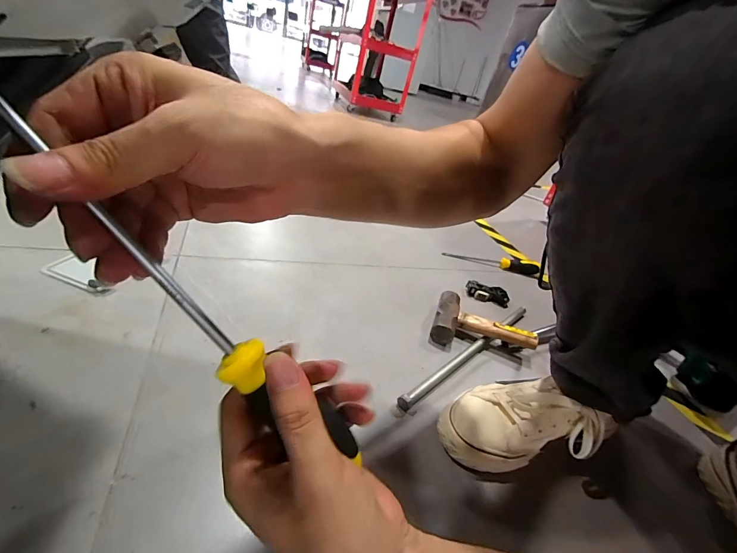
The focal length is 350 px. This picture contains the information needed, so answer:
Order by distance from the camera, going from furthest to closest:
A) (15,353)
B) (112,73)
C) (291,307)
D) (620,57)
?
(291,307)
(15,353)
(620,57)
(112,73)

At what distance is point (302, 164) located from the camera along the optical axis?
176 millimetres

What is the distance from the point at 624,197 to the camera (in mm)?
184

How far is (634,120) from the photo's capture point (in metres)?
0.172

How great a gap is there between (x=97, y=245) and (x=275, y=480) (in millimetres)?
129

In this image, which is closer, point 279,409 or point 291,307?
point 279,409

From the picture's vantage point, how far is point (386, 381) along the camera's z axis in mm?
476

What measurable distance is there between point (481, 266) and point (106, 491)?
74.9 cm

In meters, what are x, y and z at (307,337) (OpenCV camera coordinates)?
(-0.087, 0.087, 0.496)

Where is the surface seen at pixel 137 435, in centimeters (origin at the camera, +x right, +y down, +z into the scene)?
(-22.6, 15.6, 33.9)

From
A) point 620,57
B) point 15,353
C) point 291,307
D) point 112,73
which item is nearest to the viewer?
point 112,73

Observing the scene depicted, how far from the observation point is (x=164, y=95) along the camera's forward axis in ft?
0.488

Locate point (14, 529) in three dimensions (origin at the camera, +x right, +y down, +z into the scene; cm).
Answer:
(-26.5, 18.9, 26.0)

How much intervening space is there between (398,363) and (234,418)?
1.137 ft

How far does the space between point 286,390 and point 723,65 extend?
237 millimetres

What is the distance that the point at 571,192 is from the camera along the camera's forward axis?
213 millimetres

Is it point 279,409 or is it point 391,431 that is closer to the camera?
point 279,409

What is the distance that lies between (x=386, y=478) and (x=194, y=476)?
0.607 feet

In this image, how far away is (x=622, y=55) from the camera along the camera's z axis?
187 mm

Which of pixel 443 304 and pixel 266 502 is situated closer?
pixel 266 502

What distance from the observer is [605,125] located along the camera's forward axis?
18.4cm

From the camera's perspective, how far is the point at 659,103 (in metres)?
0.164

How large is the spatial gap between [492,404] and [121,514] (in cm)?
38.6
